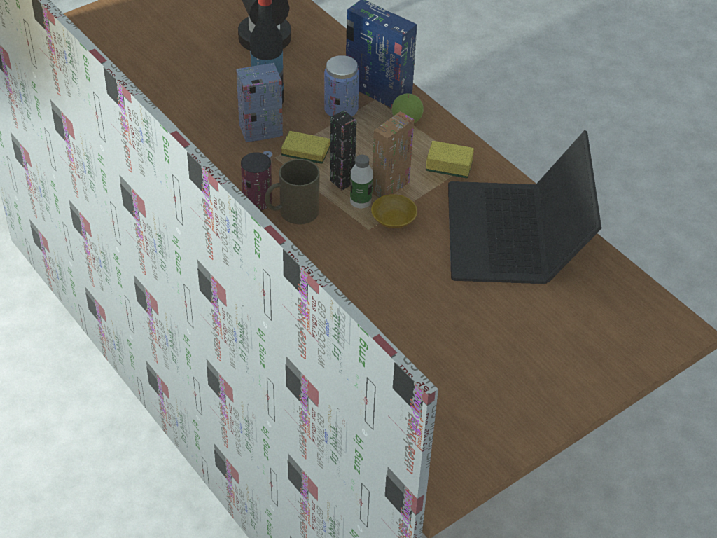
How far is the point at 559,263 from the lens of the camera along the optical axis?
2.725 meters

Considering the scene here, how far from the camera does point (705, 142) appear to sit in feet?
13.647

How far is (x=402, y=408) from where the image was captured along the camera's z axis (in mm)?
2086

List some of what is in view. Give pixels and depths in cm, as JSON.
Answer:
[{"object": "jar", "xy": [341, 85], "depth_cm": 303.8}, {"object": "box", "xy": [381, 50], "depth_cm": 305.8}]

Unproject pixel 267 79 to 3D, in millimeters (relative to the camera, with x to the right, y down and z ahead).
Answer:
(-206, -430, 2951)

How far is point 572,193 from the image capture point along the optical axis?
9.141ft

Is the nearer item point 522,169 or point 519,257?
point 519,257

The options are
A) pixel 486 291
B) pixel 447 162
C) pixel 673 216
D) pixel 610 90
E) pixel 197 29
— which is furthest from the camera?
pixel 610 90

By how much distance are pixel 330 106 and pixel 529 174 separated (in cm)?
111.6

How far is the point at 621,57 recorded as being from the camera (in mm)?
4460

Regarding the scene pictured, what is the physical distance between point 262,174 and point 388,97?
475 millimetres

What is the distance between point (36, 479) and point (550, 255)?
139.2 centimetres

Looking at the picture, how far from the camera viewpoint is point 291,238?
2837 mm

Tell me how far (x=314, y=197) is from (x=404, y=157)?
0.226m

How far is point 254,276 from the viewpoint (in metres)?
2.357

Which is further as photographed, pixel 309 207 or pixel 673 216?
pixel 673 216

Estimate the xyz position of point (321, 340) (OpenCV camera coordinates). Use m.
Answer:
(-0.063, 0.123, 2.234)

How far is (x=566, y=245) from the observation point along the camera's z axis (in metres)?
2.726
